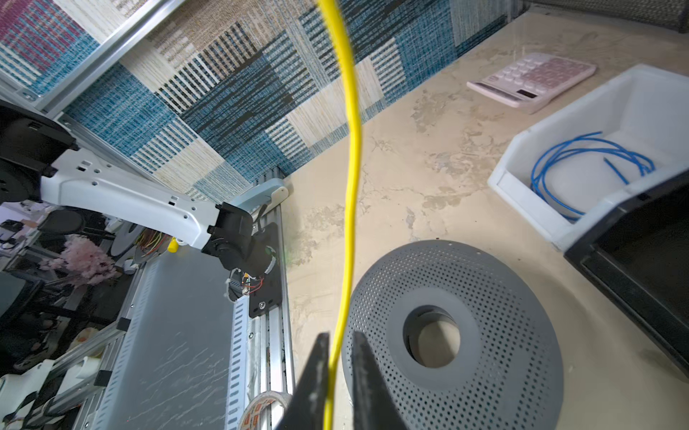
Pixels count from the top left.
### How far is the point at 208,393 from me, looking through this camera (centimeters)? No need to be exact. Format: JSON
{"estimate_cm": 41}

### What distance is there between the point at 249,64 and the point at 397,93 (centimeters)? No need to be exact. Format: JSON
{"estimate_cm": 39}

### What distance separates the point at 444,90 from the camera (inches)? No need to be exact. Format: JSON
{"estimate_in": 21}

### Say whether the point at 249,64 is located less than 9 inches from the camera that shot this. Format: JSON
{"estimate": false}

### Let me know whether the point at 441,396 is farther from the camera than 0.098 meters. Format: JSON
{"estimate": true}

